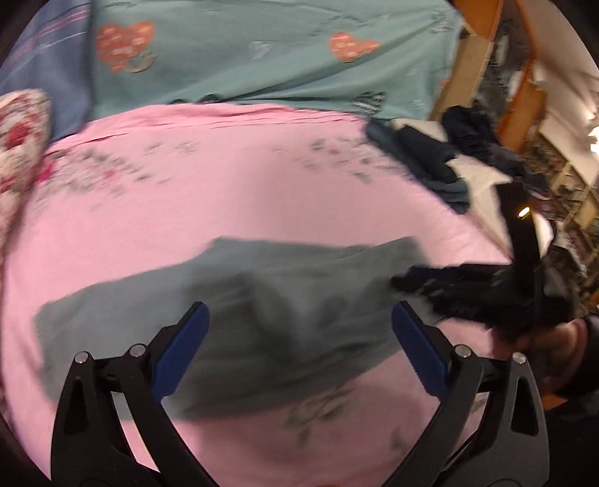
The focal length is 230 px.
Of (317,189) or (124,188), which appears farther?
(317,189)

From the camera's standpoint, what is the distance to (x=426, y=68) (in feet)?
1.993

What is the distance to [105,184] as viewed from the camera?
25.9 centimetres

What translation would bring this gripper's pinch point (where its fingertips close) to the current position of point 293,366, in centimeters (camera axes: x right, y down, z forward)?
(-0.5, 7.9, 5.2)

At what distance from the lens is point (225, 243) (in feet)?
0.812

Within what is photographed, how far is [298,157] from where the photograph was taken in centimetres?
42.5

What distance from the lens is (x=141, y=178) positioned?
0.288 metres

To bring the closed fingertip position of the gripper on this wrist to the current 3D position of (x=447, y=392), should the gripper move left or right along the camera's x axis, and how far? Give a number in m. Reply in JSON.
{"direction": "right", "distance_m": 0.048}

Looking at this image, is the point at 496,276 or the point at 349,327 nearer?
the point at 496,276

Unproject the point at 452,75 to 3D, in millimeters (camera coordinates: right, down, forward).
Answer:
(702, -747, 679)

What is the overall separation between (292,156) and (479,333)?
1.462ft

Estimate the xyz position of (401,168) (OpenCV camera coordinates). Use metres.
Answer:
(0.265, -0.184, 0.542)

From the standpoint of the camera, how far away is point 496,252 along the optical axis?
1.399ft

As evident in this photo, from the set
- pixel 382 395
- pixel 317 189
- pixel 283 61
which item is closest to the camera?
pixel 382 395

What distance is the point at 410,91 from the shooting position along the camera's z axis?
2.237 feet

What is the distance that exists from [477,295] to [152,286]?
0.905 ft

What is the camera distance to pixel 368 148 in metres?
0.552

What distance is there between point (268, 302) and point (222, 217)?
0.131 m

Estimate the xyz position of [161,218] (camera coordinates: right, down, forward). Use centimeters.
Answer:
(-17.7, -2.6, 25.7)

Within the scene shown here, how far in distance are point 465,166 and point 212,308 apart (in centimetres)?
77.4

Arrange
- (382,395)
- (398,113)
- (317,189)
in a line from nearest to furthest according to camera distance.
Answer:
(382,395) < (317,189) < (398,113)

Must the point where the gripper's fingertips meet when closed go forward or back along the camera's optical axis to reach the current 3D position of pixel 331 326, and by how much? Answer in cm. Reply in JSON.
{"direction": "forward", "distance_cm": 8.9}

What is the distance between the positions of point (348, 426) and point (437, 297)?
0.137 metres

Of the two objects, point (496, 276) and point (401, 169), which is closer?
point (496, 276)

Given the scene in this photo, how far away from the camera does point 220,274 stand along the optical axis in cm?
22.2

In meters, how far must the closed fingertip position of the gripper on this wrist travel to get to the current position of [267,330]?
0.091

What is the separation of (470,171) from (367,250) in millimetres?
569
